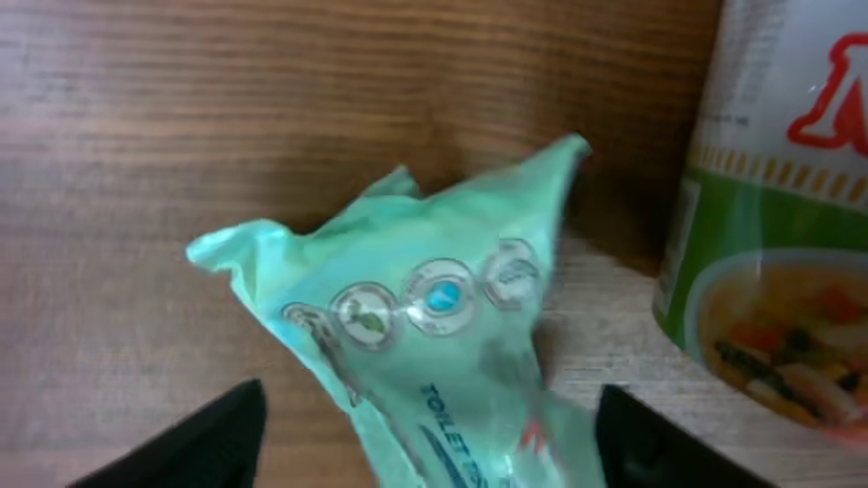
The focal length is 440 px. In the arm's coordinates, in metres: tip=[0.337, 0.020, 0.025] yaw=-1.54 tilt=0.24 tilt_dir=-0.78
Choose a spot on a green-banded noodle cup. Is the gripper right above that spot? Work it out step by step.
Green-banded noodle cup: pixel (779, 232)
Spot straight below the gripper: (425, 391)
Error right in the image ~ 0.061 m
Error up in the image ~ 0.039 m
Image right, in the arm's axes = (cos(yaw), sin(yaw)) = (cos(-1.54), sin(-1.54)) = (0.031, -1.000)
Image up, in the arm's axes = (-sin(yaw), cos(yaw)) = (1.000, 0.031)
Move = error right * image right + error up * image up = 0.061 * (0.031, -1.000) + 0.039 * (1.000, 0.031) = (0.041, -0.060) m
Goal = tip + move = (0.337, 0.020) + (0.041, -0.060) = (0.378, -0.040) m
Distance to move = sqrt(0.041**2 + (-0.060)**2) = 0.073 m
Lined up (within 0.02 m)? 0.073 >= 0.02, so no
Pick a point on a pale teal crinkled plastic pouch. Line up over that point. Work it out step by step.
Pale teal crinkled plastic pouch: pixel (434, 326)
Spot straight below the gripper: (425, 391)
Error right in the image ~ 0.001 m
Error up in the image ~ 0.016 m
Image right, in the arm's axes = (cos(yaw), sin(yaw)) = (cos(-1.54), sin(-1.54)) = (0.031, -1.000)
Image up, in the arm's axes = (-sin(yaw), cos(yaw)) = (1.000, 0.031)
Move = error right * image right + error up * image up = 0.001 * (0.031, -1.000) + 0.016 * (1.000, 0.031) = (0.016, -0.001) m
Goal = tip + move = (0.337, 0.020) + (0.016, -0.001) = (0.353, 0.019) m
Distance to move = sqrt(0.016**2 + (-0.001)**2) = 0.016 m
Lined up before moving (within 0.02 m)? 0.016 < 0.02, so yes
